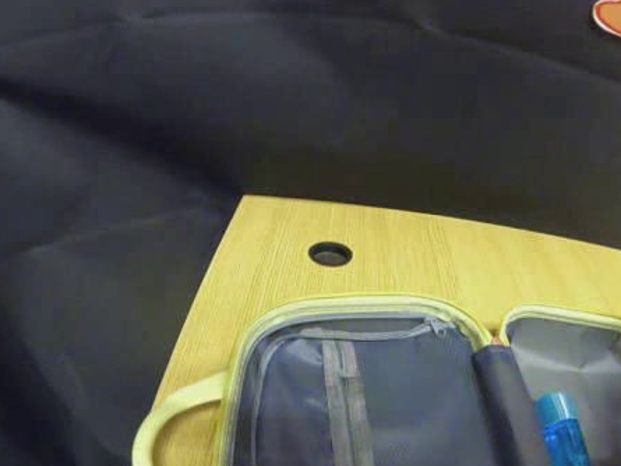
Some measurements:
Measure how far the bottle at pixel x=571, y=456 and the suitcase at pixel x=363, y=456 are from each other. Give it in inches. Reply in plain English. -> Straight line: 7.5 inches.
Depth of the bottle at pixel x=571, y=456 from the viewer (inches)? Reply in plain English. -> Close to 11.4 inches.
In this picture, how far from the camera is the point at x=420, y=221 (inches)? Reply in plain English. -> I'd say 27.6 inches.
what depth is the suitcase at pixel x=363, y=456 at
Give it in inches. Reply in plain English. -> It's roughly 11.6 inches from the lens.
